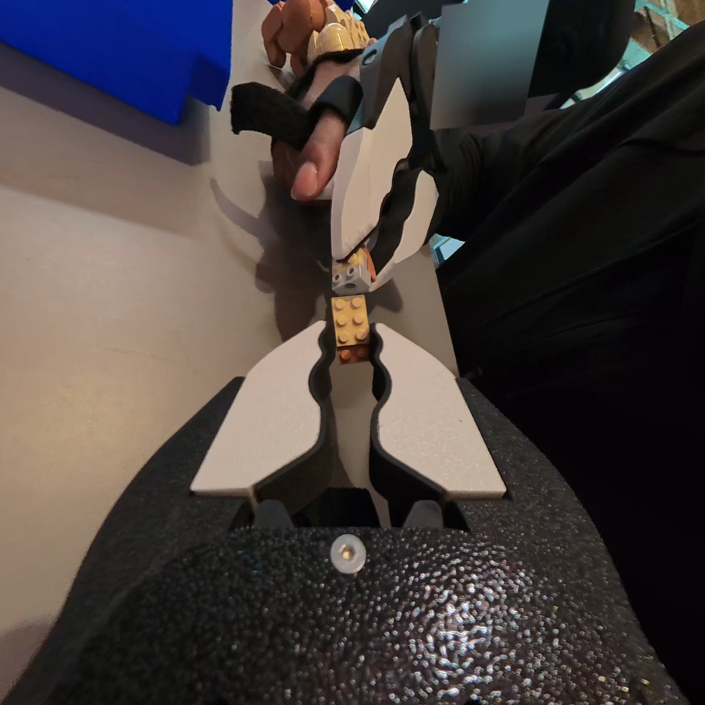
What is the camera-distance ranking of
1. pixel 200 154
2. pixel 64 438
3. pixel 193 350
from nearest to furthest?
1. pixel 64 438
2. pixel 193 350
3. pixel 200 154

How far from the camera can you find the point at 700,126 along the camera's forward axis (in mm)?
211

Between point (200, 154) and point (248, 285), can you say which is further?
point (200, 154)

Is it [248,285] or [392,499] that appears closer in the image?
[392,499]

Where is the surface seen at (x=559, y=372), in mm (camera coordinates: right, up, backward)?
(158, -16, -226)

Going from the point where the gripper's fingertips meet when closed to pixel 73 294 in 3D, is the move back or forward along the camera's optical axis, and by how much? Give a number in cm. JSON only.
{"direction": "back", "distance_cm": 2.0}

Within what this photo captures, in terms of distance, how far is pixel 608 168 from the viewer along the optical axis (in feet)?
0.795

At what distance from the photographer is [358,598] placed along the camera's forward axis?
0.144 ft

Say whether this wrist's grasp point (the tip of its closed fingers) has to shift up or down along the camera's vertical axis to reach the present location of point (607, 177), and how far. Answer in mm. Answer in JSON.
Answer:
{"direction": "up", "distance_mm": 132}

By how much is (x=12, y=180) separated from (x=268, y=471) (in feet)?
0.566

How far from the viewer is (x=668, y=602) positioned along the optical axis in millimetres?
170

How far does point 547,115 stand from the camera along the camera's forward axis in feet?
1.061

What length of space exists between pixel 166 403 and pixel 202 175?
15.3 centimetres

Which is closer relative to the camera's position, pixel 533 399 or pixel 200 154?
pixel 200 154

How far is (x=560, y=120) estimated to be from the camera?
12.12 inches

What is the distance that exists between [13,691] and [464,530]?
69 mm

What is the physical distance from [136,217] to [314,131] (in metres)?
0.101

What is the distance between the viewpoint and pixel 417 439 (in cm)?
7.4

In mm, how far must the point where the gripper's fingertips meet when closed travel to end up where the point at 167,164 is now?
156

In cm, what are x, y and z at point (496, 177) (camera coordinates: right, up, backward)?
(16.8, 20.4, -34.5)

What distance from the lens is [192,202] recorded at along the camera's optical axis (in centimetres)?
17.9

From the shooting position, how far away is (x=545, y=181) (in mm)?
289

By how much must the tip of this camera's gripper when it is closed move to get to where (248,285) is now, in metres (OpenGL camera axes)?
(-0.062, 0.029, -0.037)

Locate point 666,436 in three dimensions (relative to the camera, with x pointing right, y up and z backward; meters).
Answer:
(0.188, -0.050, -0.177)

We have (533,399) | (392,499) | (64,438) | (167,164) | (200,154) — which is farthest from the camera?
(533,399)

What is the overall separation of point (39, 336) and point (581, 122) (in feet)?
1.432

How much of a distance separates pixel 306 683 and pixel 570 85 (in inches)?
9.57
